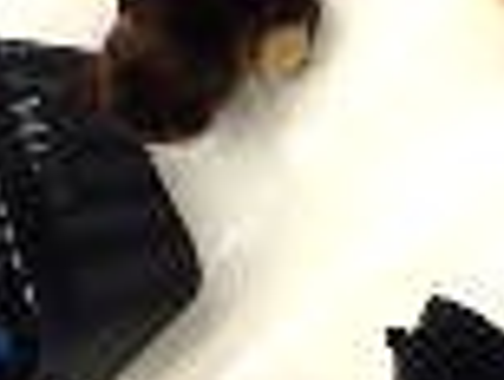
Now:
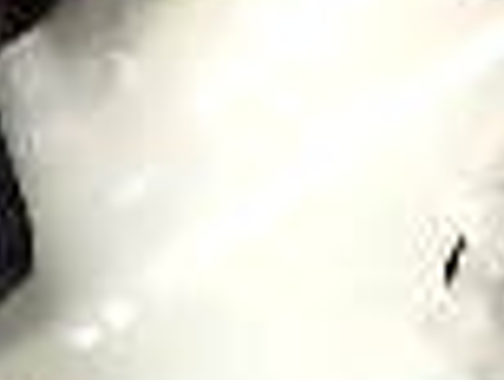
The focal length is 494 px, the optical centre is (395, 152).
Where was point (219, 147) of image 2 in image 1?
[354, 158]
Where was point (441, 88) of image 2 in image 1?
[465, 99]
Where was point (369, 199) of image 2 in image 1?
[441, 161]
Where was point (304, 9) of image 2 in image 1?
[393, 77]
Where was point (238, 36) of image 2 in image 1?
[359, 97]
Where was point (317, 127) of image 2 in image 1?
[409, 132]
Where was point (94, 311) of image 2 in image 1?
[261, 301]
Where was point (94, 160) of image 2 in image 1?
[263, 191]
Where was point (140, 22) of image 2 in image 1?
[293, 101]
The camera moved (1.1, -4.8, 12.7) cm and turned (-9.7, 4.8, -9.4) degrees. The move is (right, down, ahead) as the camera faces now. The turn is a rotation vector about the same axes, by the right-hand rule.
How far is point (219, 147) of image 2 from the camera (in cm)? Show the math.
Match in image 1: (354, 158)
Lens distortion: too large to triangulate
Depth ≈ 14.8 cm
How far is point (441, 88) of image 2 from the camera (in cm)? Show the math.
Match in image 1: (465, 99)
Lens distortion: small
Without the rotation = (465, 99) rotated by (9.7, -4.8, 9.4) degrees = (440, 22)
Shift in y = 22 - 88 = -66 px
Pixels from centre = 22 - 152 = -130 px
Depth = (focal length · move down - pixels from centre · move ahead) / shift = (494 · (-4.8) - (-130) · 12.7) / (-66) = (-2371.2 - (-1651)) / (-66) = -720.2 / (-66) = 10.9 cm
